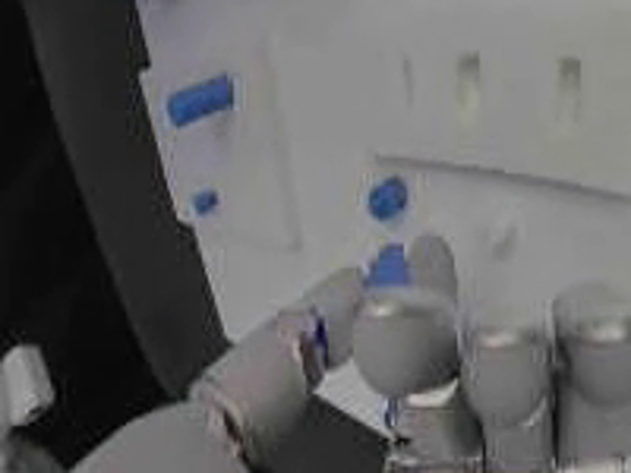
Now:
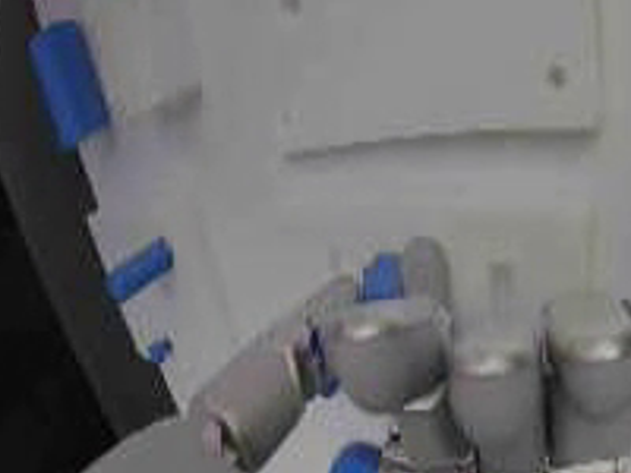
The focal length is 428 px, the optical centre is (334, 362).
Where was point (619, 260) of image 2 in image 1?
out of view
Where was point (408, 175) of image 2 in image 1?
out of view
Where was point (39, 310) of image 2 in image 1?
[68, 201]
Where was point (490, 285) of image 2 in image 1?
[559, 78]
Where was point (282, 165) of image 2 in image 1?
out of view
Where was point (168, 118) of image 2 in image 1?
out of view
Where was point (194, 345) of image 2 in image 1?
[241, 190]
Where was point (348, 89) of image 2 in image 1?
out of view
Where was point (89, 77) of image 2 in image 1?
out of view
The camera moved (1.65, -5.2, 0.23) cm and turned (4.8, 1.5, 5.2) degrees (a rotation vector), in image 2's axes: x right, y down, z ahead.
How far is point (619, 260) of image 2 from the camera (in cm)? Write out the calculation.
Match in image 1: out of view, so can't triangulate
Estimated depth ≈ 10.1 cm
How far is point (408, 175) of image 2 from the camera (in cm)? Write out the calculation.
Match in image 1: out of view, so can't triangulate
Estimated depth ≈ 13.1 cm
